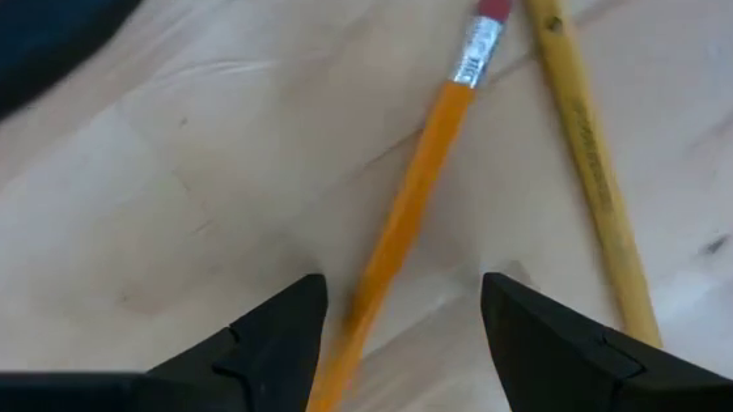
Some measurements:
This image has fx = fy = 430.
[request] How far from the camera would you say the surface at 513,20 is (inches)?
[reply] 3.4 inches.
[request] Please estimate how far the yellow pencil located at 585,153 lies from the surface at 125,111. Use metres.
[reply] 0.099 metres.
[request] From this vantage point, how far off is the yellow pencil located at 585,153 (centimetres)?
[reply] 9.5 centimetres.
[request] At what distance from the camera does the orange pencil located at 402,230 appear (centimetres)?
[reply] 9.8 centimetres.
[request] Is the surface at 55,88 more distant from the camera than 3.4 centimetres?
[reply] Yep.
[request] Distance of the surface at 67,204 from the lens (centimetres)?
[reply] 9.2 centimetres.
